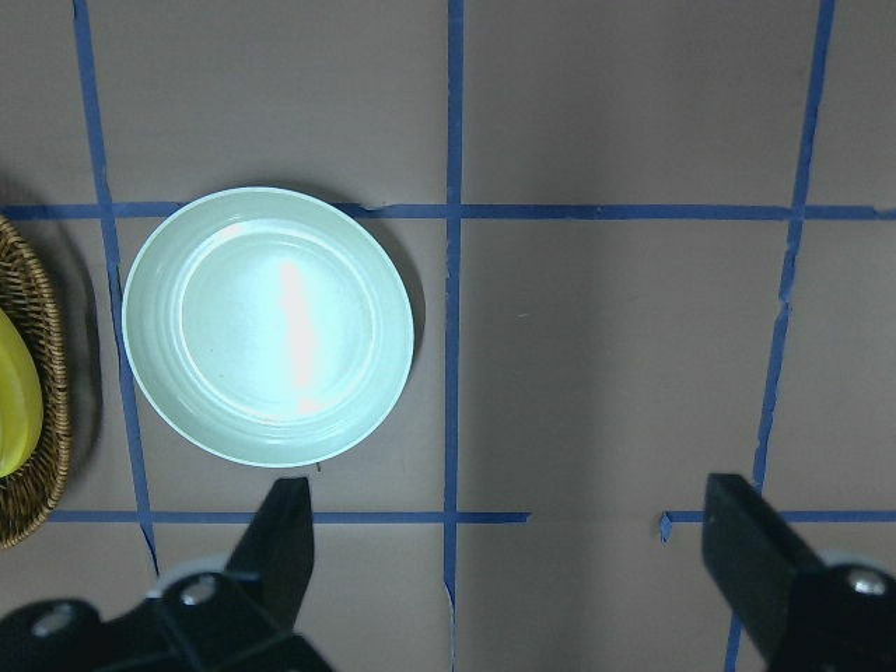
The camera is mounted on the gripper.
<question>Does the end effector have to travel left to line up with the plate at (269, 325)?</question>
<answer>Yes</answer>
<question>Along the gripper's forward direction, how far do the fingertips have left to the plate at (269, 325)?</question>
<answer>30.6 cm</answer>
